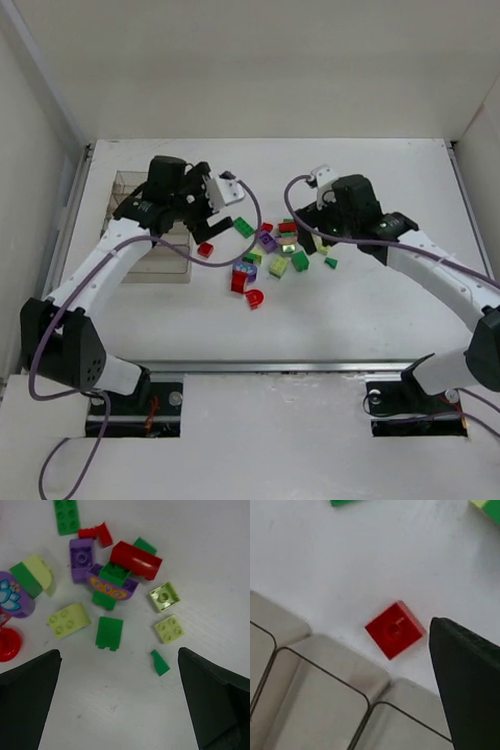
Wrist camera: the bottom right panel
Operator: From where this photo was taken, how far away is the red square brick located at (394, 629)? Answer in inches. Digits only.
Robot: 12
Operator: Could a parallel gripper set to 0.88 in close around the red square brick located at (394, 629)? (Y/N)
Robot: N
